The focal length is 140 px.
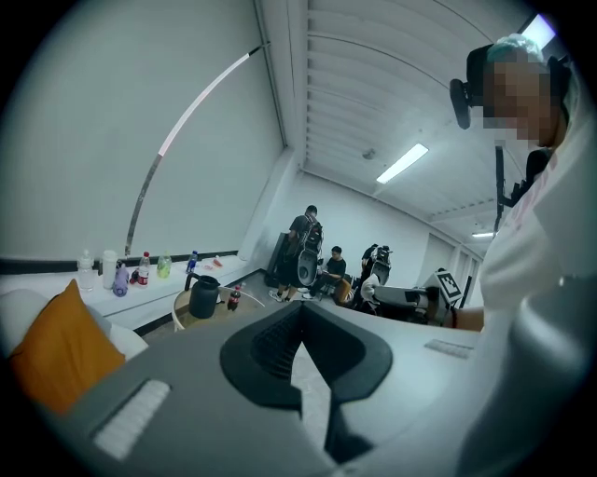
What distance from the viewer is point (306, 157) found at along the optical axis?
122.83 inches

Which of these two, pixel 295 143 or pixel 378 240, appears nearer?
pixel 295 143

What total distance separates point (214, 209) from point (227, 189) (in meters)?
0.26

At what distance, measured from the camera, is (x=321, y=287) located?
324.2 cm

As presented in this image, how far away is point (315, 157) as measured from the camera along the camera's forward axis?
117.98 inches

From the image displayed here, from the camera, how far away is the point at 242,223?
2.05m

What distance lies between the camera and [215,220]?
1370 millimetres

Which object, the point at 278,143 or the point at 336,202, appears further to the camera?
the point at 336,202

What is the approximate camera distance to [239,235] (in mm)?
2059

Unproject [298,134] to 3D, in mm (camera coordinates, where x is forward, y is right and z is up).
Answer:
(2106, -45, 1711)

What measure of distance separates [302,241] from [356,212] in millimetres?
2123

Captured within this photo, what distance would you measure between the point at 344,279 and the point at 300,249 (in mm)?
1640

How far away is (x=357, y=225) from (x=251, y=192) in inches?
100.76

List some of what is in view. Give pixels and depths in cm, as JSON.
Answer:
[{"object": "teapot", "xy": [204, 296], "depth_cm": 56.0}]

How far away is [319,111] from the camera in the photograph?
1724 millimetres

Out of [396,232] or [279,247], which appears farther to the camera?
[396,232]

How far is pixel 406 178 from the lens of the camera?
233.0 cm

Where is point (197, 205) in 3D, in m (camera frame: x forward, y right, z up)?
(1.050, -0.899, 0.253)
